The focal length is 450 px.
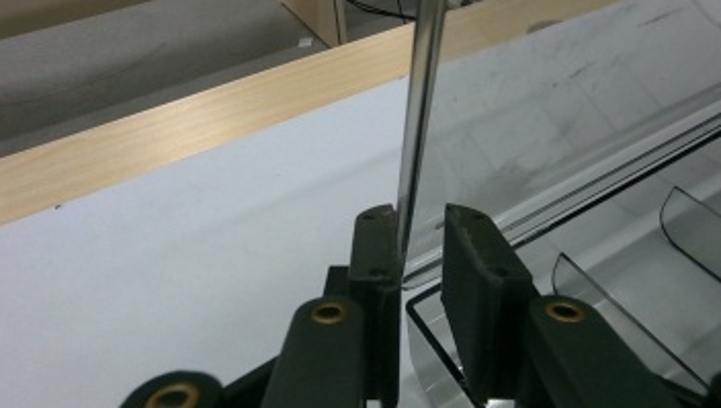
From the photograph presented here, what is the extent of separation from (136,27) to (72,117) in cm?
68.7

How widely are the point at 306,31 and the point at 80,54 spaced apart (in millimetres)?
940

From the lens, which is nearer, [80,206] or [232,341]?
[232,341]

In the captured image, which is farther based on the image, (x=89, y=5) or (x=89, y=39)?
(x=89, y=39)

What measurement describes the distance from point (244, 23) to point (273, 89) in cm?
186.3

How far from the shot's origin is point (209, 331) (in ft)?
0.566

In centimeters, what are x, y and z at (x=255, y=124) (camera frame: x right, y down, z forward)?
(-6.9, -5.3, 29.9)

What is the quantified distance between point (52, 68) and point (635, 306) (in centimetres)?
222.1

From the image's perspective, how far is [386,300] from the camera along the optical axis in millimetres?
76

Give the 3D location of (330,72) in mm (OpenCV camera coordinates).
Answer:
(-22, -98, 335)

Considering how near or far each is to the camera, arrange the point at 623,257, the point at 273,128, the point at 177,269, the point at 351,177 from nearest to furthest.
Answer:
the point at 623,257
the point at 177,269
the point at 351,177
the point at 273,128

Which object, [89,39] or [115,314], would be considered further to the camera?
[89,39]

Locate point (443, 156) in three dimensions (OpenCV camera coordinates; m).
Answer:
(0.016, -0.009, 0.086)

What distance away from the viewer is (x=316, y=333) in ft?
0.210

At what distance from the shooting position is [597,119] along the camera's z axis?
118 mm

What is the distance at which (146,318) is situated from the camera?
17.9cm

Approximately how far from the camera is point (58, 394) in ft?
0.528

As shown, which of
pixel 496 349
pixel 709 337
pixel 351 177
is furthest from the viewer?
pixel 351 177

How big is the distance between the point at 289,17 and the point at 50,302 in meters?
2.016

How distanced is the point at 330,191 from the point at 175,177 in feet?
0.277

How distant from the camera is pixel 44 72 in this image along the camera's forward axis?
5.960ft

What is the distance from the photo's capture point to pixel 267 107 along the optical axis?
1.018 ft

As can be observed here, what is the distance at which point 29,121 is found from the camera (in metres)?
1.583
